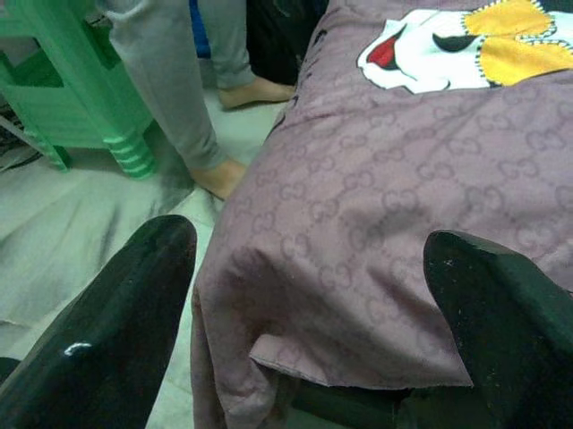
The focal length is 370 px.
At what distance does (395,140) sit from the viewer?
20.3 cm

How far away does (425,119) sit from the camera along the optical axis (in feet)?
0.694

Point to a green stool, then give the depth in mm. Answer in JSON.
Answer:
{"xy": [81, 89], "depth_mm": 803}

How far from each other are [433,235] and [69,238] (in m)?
0.950

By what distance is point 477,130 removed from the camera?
0.625 ft

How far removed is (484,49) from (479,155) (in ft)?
0.477

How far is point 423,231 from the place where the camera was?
165 millimetres

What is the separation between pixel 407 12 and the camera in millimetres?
349

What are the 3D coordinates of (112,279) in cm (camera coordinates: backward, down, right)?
(-6.7, 1.2, -3.2)

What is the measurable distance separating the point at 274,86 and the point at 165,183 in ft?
1.367

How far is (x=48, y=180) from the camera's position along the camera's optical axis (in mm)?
1027

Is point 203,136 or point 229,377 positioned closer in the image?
point 229,377

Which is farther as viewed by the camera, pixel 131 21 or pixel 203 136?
pixel 203 136

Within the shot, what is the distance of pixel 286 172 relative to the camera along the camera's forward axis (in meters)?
0.219

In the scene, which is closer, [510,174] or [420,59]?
[510,174]

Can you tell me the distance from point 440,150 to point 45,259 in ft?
3.009

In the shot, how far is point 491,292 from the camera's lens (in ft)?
0.232

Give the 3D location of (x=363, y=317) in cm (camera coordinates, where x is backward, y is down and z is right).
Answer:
(-16.9, 4.8, 3.6)
